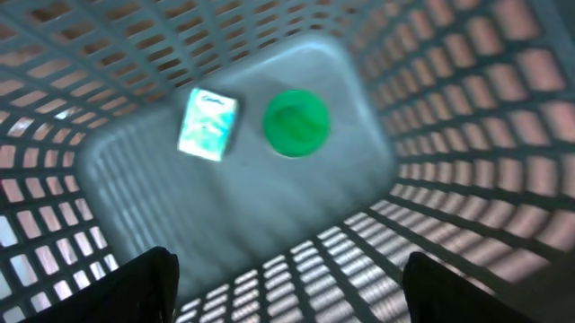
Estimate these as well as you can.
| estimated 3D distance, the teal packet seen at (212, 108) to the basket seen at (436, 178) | 25.5 centimeters. |
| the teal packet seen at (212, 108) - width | 5.5 centimeters. |
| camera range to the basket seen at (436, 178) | 30.1 centimeters. |
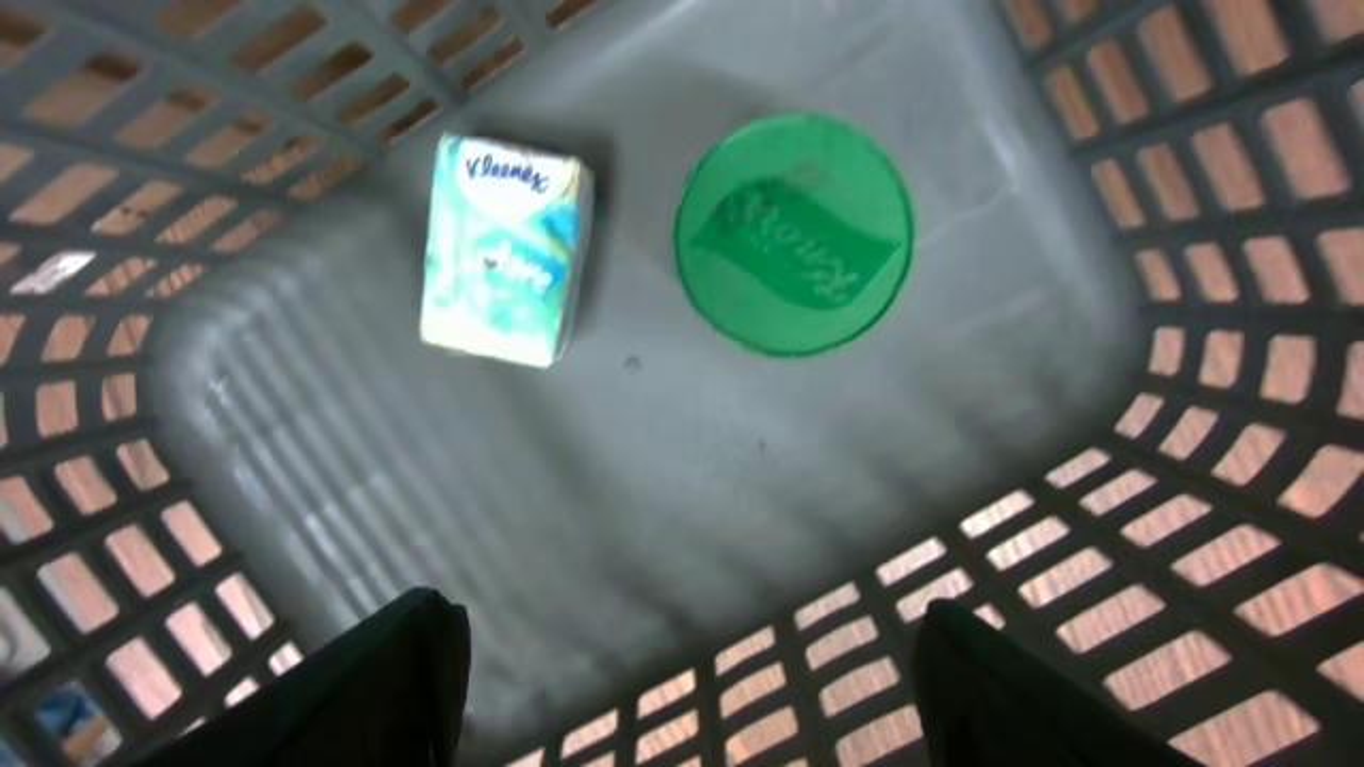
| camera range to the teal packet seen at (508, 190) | 23.9 centimeters. |
